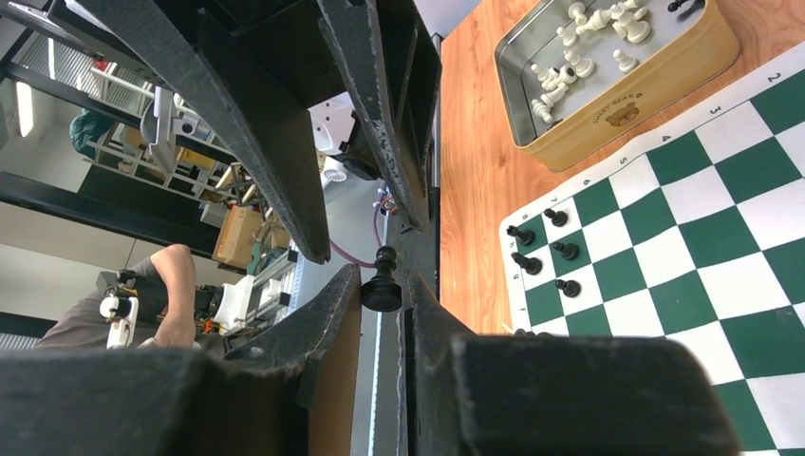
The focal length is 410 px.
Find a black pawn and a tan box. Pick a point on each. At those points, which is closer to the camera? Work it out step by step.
Black pawn: pixel (571, 289), depth ≈ 35.8 cm
Tan box: pixel (244, 220), depth ≈ 365.2 cm
Comparison: 35.8 < 365.2
Answer: black pawn
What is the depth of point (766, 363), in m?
0.242
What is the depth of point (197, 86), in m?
0.135
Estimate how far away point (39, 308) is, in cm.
336.6
